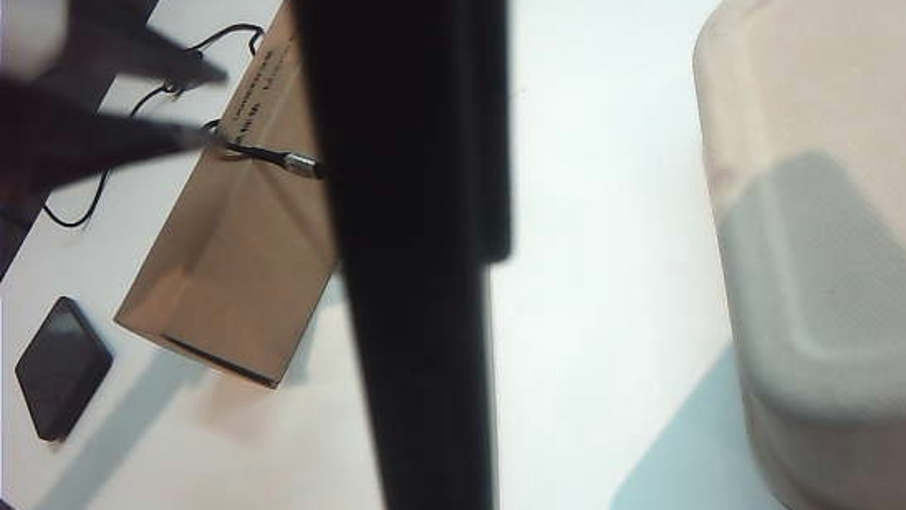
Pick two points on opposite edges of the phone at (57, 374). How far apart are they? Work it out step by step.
Physical span ≈ 7.8 cm
Endpoints: (31, 416), (89, 325)
Apparent span = √((89 − 31)² + (416 − 325)²) = 108 px
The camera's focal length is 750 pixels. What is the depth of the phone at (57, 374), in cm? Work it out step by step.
Depth = focal length × physical span ÷ apparent span = 750 × 7.8 ÷ 108 = 54.2 cm
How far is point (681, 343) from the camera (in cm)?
26.0
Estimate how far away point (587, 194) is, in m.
0.322
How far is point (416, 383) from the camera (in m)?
0.056
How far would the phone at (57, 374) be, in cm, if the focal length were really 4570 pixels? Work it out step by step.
Depth = focal length × physical span ÷ apparent span = 4570 × 7.8 ÷ 108 = 330.1 cm
